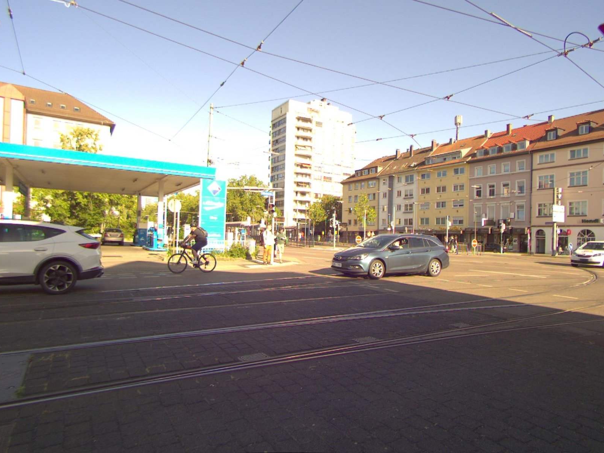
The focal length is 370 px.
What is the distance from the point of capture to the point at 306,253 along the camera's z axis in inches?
1035

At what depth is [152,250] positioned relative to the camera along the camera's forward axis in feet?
72.3

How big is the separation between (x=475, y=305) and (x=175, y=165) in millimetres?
18955

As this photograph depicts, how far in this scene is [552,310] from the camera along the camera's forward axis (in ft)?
23.6

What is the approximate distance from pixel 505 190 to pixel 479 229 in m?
6.92

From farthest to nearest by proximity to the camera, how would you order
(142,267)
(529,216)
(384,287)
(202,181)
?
(529,216) > (202,181) > (142,267) > (384,287)

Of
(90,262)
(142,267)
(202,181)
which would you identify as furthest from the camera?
(202,181)

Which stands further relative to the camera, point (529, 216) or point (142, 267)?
point (529, 216)

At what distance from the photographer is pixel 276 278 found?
413 inches

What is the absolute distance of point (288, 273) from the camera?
1208 centimetres

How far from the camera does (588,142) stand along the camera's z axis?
49.7m

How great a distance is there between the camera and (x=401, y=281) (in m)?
10.7

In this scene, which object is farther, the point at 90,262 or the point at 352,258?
the point at 352,258

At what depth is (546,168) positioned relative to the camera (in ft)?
176

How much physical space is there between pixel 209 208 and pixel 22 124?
4925 centimetres

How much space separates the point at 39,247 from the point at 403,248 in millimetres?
10350

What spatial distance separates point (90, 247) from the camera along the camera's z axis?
796 centimetres

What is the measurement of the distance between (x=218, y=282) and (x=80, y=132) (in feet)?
164

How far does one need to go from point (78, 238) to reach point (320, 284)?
579 centimetres

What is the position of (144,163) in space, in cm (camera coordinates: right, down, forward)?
(-911, -351, 2113)

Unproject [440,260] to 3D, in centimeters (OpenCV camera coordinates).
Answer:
(505, 120, 1376)

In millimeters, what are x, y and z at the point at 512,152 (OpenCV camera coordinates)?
(31841, -10775, 57678)

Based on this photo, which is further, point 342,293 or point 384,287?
point 384,287
